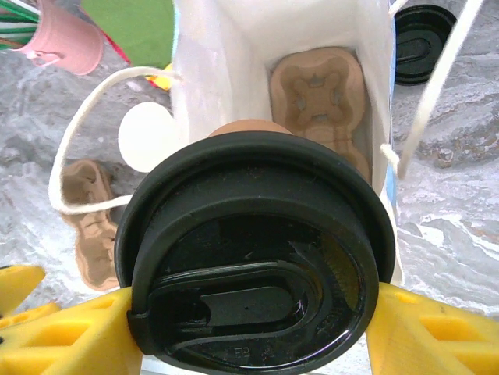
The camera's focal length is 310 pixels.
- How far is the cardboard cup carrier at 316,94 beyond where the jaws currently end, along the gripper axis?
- Roughly 31.9 centimeters ahead of the tips.
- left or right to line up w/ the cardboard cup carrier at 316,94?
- Confirmed: right.
